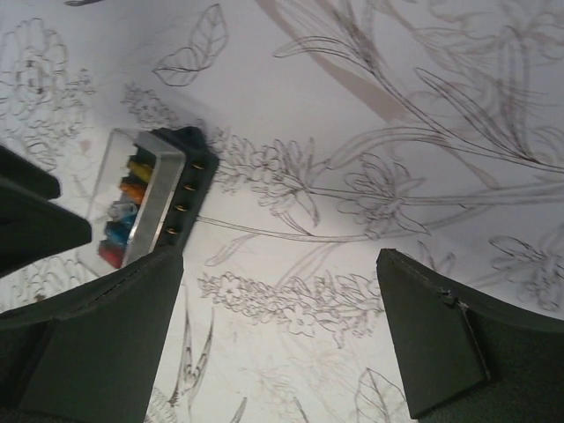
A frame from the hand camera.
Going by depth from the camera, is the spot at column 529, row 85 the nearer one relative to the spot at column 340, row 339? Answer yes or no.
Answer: Yes.
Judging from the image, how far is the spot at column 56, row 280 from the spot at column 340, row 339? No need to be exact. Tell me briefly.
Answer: Around 260 mm, point to point.
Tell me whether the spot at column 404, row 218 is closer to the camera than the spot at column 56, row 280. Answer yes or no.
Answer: Yes.
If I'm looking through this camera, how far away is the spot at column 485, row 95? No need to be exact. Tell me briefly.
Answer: 163 mm from the camera.
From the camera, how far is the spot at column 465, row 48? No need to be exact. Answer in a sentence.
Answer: I'd estimate 165 mm.
